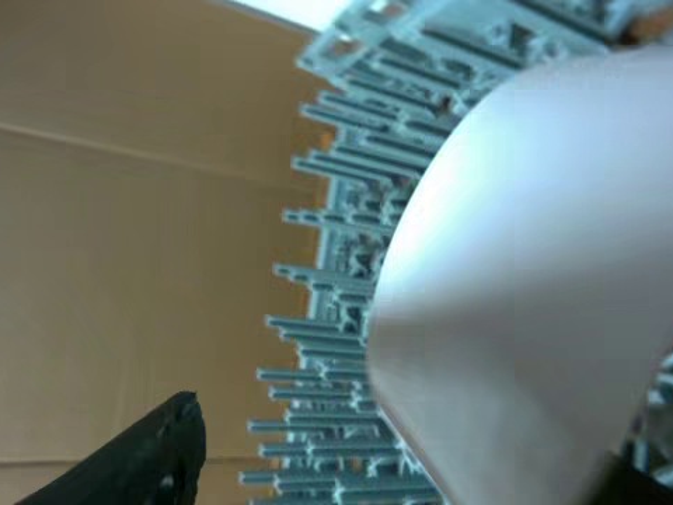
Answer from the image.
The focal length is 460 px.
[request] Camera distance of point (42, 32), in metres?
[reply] 0.517
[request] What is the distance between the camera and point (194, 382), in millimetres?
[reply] 597
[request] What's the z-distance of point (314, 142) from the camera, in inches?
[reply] 25.7
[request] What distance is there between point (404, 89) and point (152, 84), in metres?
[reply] 0.352
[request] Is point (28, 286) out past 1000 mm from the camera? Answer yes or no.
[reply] No.
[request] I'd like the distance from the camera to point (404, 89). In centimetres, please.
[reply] 37.2
